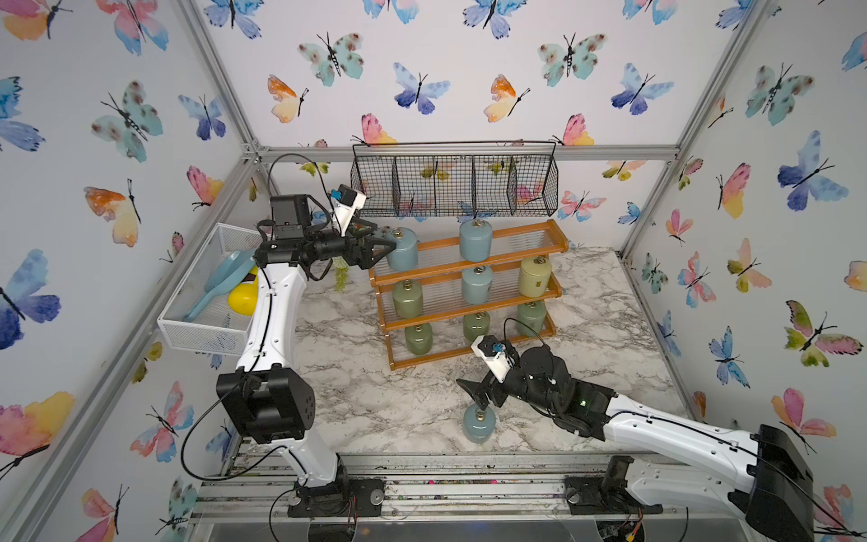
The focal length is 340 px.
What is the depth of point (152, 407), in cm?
65.6
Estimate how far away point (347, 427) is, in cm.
85.7
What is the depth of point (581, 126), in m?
0.92
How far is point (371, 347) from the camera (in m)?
1.00
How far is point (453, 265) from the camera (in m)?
0.81
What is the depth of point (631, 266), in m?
1.25
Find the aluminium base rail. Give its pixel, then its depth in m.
(487, 487), 0.777 m
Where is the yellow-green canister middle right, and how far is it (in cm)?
(534, 276), 87.1 cm
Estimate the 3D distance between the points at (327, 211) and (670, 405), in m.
0.96
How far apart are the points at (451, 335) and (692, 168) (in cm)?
81.5
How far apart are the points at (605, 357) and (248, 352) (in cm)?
89.9
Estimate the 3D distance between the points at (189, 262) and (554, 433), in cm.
89.2
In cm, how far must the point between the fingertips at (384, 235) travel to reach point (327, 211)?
13.7
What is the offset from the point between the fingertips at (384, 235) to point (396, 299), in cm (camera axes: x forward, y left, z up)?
9.3, -1.3, -14.4
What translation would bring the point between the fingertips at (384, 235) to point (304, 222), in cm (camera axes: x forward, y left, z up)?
-12.0, 12.6, 0.4
